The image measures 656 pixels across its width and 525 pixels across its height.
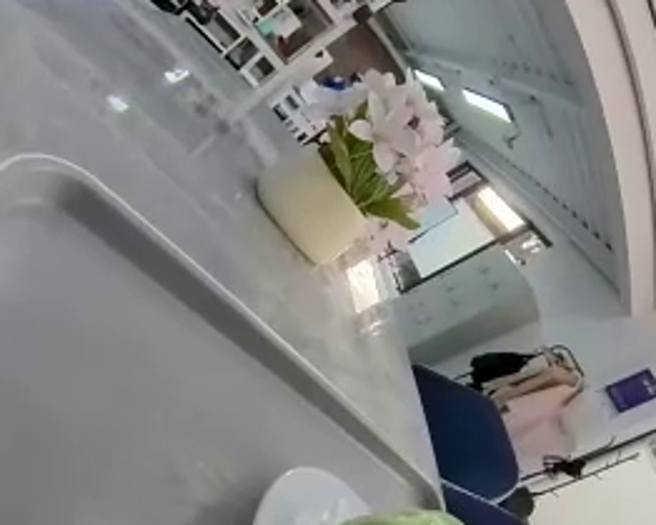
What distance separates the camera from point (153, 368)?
14.0 cm

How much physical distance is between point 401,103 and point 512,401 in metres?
3.138

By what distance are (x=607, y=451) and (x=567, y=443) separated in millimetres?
344

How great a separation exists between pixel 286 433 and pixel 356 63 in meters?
7.235

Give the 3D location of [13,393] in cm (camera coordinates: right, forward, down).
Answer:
(-9.4, 8.6, 3.3)

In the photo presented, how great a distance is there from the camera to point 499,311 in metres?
3.885

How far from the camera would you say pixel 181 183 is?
0.289m

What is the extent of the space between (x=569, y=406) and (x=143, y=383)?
3.517 metres

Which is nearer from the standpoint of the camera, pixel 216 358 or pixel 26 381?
pixel 26 381

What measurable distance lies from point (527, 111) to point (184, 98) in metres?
4.462

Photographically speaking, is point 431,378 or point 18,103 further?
point 431,378

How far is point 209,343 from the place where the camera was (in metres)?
0.176

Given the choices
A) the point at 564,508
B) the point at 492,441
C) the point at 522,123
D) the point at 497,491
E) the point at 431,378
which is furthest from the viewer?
the point at 522,123

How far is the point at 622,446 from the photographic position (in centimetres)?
249.4

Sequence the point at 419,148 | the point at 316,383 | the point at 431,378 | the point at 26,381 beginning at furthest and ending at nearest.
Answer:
the point at 431,378 > the point at 419,148 > the point at 316,383 > the point at 26,381

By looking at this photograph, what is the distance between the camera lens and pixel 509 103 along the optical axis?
4.274m

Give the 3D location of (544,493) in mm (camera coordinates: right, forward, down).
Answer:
(1945, 2663, 1799)

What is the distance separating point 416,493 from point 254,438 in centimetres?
21.6

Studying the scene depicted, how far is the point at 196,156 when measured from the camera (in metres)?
0.350

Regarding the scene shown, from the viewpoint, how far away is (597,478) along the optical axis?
2548 mm

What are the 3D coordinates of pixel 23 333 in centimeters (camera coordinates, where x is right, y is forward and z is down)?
(-9.9, 10.1, 1.7)

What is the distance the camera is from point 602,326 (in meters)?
3.390

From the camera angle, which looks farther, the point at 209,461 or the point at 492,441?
the point at 492,441
